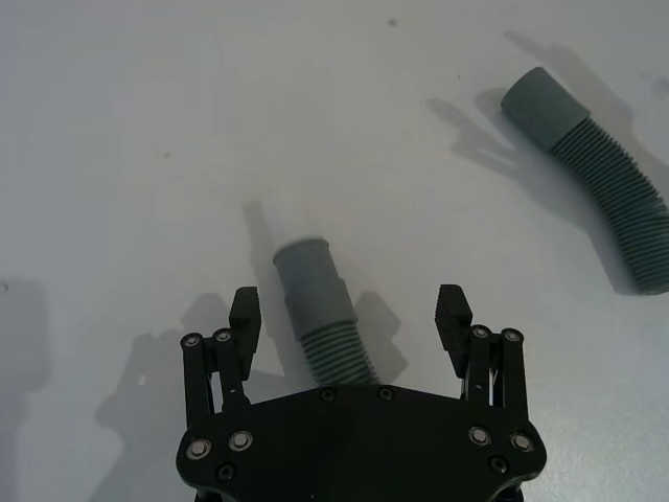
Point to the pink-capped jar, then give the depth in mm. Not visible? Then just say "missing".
missing

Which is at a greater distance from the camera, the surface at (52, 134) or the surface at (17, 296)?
the surface at (52, 134)

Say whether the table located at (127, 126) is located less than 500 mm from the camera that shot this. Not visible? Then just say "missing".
yes

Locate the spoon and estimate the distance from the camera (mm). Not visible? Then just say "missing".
missing

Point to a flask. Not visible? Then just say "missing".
missing

